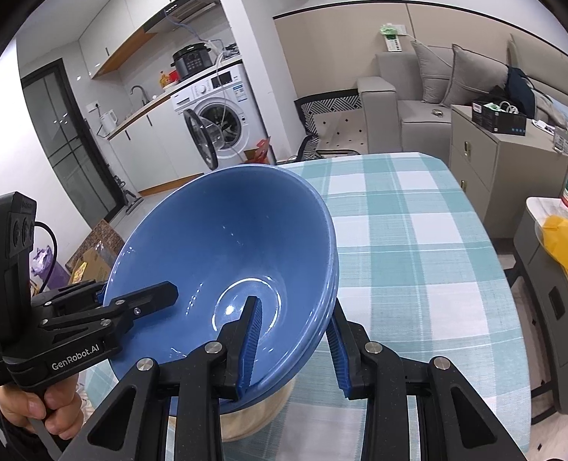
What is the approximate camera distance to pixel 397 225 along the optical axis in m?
0.344

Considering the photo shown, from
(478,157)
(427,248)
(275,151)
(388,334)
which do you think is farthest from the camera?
(275,151)

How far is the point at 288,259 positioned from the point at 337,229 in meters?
0.230

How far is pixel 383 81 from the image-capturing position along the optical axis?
110.9cm

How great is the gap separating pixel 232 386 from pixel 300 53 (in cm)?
204.7

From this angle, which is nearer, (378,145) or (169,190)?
(378,145)

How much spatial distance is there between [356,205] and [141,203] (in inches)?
101.11

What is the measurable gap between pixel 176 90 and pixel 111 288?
181.9 centimetres

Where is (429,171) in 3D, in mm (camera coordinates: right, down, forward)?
(319, -138, 432)

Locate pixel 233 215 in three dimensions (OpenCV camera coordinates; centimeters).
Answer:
(-4.2, -1.3, 19.2)

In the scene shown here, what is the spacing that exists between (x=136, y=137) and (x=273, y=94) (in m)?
1.483

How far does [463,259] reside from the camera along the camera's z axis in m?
0.253

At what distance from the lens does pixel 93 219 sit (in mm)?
1857

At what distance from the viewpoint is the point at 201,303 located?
190mm

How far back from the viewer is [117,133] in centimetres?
183.0

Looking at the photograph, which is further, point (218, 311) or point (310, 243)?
point (218, 311)

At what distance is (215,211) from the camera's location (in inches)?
7.57

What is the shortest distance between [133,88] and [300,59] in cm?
192.4

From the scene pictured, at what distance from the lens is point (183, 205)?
0.187m

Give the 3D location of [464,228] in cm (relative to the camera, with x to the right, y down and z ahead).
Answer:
(28.9, -0.9, 29.1)

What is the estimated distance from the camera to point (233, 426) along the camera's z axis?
0.151 m

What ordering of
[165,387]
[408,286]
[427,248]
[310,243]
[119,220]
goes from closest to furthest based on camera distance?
[165,387] → [310,243] → [408,286] → [427,248] → [119,220]

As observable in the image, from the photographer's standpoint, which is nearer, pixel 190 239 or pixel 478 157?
pixel 190 239
